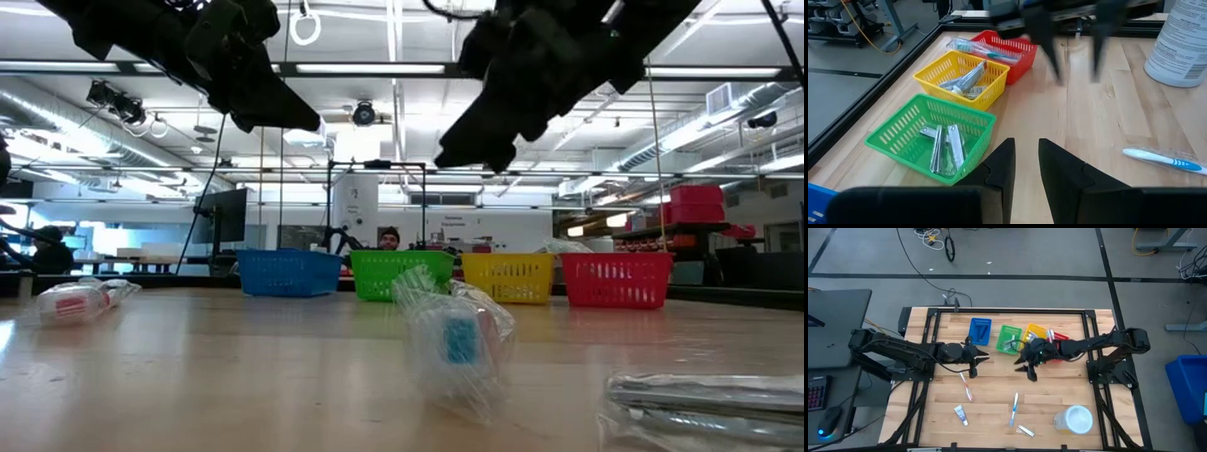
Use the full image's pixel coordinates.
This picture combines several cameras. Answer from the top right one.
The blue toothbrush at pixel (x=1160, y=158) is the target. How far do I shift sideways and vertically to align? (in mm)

Right: 203 mm / down: 100 mm

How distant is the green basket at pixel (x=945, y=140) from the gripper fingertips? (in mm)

About 236 mm

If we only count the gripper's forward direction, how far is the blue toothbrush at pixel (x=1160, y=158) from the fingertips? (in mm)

About 148 mm

